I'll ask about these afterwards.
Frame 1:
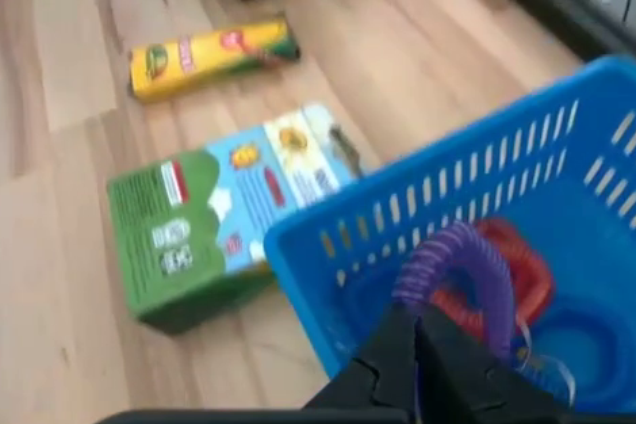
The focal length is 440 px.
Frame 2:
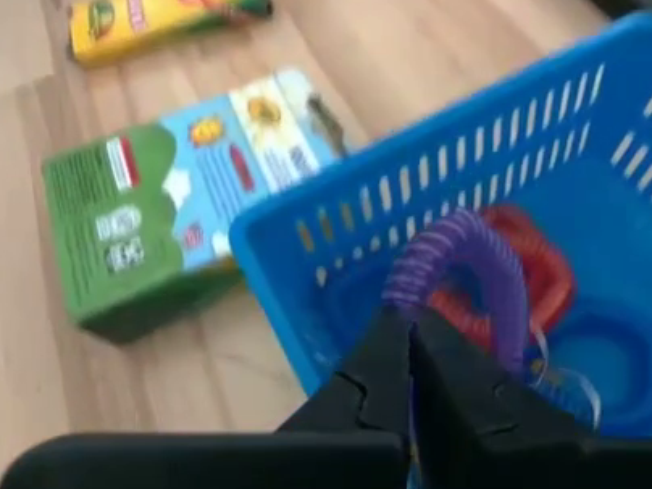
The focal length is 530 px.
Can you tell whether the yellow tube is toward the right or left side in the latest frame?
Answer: left
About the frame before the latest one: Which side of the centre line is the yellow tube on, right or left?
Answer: left
